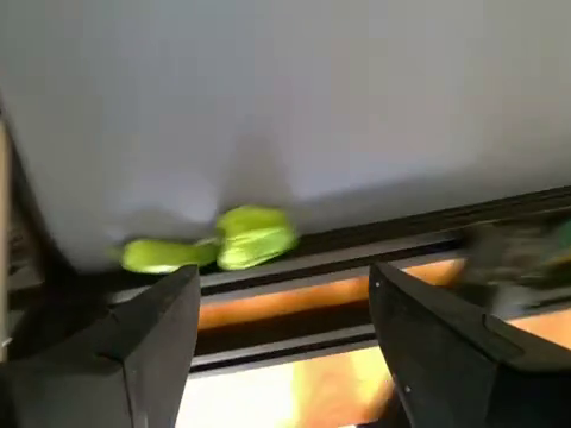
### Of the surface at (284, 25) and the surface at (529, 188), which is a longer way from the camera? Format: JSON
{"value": "surface at (529, 188)"}

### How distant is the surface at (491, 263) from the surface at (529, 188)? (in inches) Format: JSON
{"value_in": 1.8}

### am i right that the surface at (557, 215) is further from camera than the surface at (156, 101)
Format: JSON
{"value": true}

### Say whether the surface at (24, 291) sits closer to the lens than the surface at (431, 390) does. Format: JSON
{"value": false}

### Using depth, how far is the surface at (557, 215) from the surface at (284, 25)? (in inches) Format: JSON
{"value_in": 6.7}

